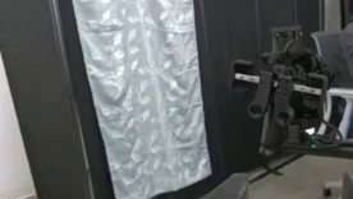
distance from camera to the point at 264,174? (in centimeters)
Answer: Approx. 278.1 centimeters
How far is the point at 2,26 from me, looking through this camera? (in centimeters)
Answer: Approx. 223.3 centimeters
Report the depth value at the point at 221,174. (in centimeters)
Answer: Approx. 261.7 centimeters
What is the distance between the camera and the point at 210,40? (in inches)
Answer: Approx. 101.2 inches
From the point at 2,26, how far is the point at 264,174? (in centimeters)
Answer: Approx. 174.4 centimeters
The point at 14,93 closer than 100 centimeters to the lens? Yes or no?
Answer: No
